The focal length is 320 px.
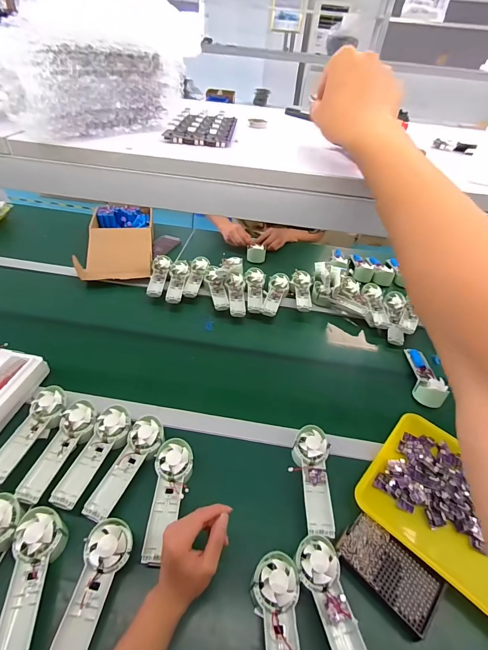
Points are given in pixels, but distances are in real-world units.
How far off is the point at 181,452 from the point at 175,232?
0.973m

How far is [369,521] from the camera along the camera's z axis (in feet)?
1.719

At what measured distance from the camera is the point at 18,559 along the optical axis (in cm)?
44.3

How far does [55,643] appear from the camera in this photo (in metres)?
0.398

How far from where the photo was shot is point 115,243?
105.9 centimetres

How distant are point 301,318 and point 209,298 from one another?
0.268 meters

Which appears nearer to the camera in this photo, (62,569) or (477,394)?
(477,394)

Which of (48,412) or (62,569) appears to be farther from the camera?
(48,412)

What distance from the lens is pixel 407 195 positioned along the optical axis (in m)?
0.264

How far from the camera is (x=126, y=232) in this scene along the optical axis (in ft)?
3.564

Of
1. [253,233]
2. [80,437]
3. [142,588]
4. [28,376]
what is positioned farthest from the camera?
[253,233]

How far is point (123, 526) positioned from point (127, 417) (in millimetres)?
185

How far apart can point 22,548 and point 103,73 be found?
0.615 meters

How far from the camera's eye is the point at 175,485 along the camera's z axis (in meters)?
0.539

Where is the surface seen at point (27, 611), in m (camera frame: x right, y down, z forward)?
(-0.276, 0.364, 0.411)

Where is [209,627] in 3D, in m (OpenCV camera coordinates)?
(-0.045, 0.396, 0.424)

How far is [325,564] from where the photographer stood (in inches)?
17.84

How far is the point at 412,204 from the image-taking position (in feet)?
0.853

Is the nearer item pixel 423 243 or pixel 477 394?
pixel 477 394

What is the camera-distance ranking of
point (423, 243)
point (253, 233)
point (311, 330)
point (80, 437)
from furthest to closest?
1. point (253, 233)
2. point (311, 330)
3. point (80, 437)
4. point (423, 243)

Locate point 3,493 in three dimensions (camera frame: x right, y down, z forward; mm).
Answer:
(-368, 259, 495)

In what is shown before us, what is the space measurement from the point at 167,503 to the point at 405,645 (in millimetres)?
377

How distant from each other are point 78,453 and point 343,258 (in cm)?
94.7
